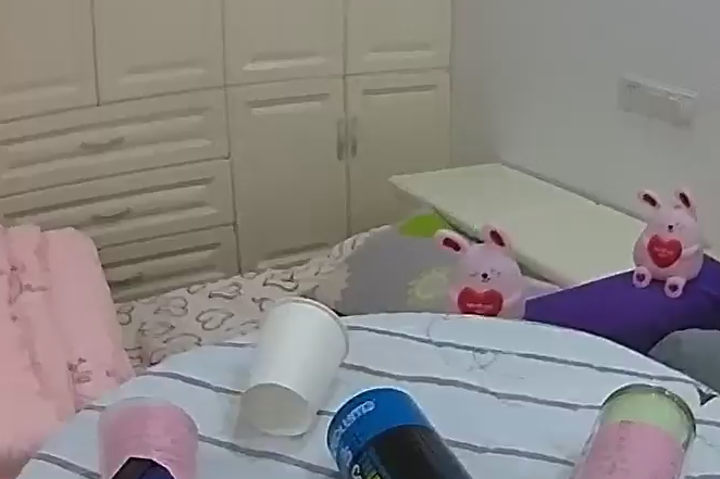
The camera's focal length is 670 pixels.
**I'd like to know the width of the white paper cup located at (300, 351). Roughly is fine. Spell it out.**
six centimetres

**Would you say the small pink cup located at (154, 429) or the white paper cup located at (300, 351) is farther from the camera?**
the white paper cup

